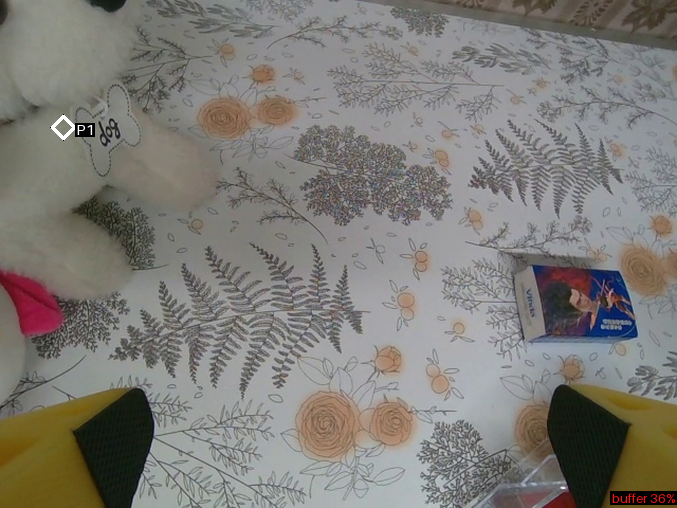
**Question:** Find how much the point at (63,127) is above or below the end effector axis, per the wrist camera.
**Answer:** up 1.7 inches

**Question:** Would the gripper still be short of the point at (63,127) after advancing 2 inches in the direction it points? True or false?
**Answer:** true

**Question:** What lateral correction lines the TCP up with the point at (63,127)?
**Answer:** left 4.8 inches

